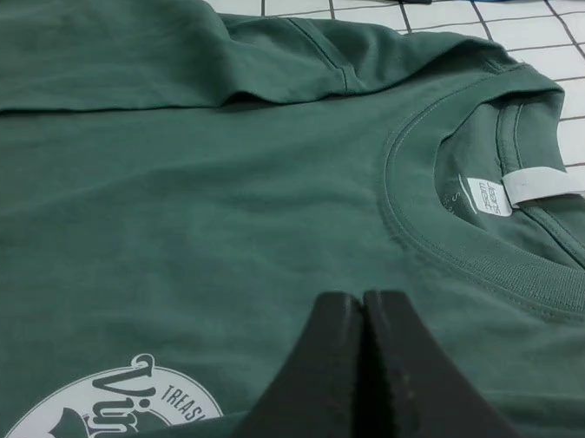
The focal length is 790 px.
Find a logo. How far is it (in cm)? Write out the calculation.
Position in the image: (136, 398)
Edge pixels: (22, 417), (196, 382)
Size in the image = √((196 - 22)² + (417 - 382)²) = 177 px
Real size ≈ 6.3 cm
Distance = focal length · real size / size in the image = 790 · 6.3 / 177 = 28.1 cm
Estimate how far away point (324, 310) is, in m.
0.107
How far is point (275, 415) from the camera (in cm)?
8.1
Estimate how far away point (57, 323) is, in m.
0.321
